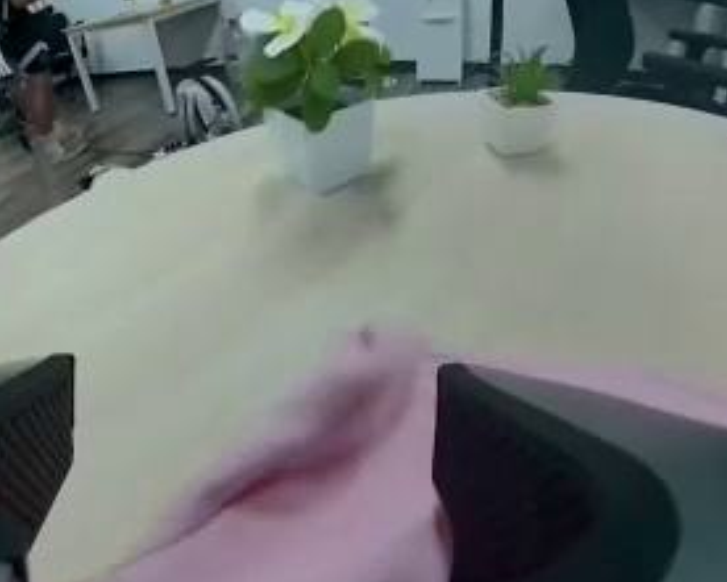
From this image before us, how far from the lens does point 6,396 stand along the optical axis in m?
0.053

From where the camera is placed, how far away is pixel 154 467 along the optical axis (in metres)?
0.159

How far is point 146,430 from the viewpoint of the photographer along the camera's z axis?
0.558 ft

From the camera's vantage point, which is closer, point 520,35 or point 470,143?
point 470,143

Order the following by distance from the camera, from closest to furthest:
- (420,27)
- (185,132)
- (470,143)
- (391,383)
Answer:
(391,383), (470,143), (185,132), (420,27)

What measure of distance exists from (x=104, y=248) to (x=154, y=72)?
4044mm

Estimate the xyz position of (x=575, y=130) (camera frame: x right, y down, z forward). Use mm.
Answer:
(215, -143, 366)

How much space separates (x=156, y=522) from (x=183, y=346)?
9.1 centimetres

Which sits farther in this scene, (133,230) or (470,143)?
(470,143)

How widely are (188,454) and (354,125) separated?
0.753 ft

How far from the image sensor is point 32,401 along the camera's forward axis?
0.196ft

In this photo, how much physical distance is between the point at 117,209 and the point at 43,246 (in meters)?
0.071

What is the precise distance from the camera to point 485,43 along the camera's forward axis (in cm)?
229.3

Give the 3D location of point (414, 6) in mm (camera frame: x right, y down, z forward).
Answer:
(431, -1792, 2204)

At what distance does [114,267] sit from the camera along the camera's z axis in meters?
0.246

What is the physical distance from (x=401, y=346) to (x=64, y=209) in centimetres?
31.7

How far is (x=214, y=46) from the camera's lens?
280.0 cm

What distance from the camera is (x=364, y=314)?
0.730ft

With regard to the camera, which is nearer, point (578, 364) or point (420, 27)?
point (578, 364)

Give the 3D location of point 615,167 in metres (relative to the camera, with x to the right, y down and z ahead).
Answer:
(0.216, -0.090, 0.316)

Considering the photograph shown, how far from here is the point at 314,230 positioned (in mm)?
273

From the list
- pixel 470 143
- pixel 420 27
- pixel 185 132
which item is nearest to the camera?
pixel 470 143

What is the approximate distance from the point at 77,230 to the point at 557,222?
1.203ft
